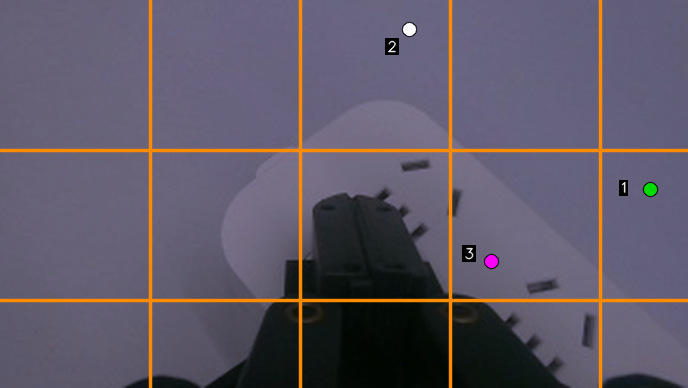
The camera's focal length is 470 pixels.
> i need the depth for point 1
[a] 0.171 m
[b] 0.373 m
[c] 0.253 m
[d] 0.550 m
a
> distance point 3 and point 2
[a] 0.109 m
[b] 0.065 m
a
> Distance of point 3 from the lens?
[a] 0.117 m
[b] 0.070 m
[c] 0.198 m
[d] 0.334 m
a
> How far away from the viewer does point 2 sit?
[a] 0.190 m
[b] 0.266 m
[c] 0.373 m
a
